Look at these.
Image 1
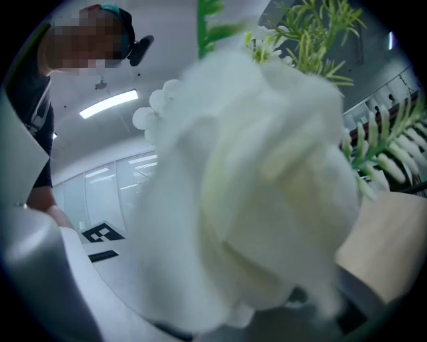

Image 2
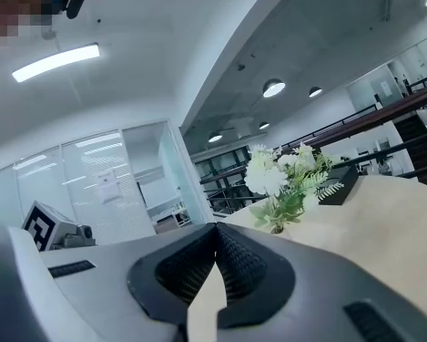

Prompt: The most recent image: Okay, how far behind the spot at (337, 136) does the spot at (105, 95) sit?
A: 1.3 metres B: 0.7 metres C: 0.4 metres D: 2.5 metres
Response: A: 1.3 metres

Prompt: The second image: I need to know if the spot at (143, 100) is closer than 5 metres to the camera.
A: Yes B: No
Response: A: Yes

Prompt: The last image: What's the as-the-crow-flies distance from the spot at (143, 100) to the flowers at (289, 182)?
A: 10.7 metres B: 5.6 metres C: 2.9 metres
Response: C: 2.9 metres

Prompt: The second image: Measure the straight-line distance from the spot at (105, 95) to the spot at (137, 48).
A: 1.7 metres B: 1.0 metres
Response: B: 1.0 metres

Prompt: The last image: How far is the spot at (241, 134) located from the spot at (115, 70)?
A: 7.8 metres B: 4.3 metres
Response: B: 4.3 metres

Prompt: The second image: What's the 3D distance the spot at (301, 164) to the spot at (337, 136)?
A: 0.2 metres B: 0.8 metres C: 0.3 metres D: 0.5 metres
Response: B: 0.8 metres

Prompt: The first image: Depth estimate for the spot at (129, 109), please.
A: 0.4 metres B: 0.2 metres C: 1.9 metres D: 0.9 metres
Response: C: 1.9 metres

